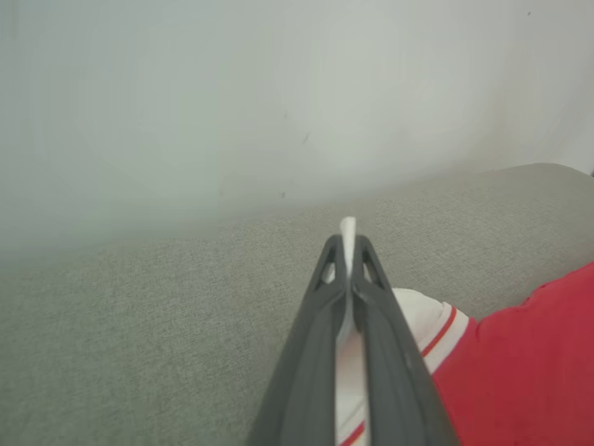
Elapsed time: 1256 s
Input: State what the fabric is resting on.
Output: The fabric is on a grey, textured surface.
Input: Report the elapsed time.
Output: 1256 s
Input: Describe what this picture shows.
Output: A dark gripper points toward a grey, textured surface with red and white fabric at the lower right and a pale wall behind.
Input: which one is more distant the spot at (401, 153) or the spot at (167, 394)
Output: The spot at (401, 153).
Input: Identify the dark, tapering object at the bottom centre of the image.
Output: It is a gripper with two narrow fingers.
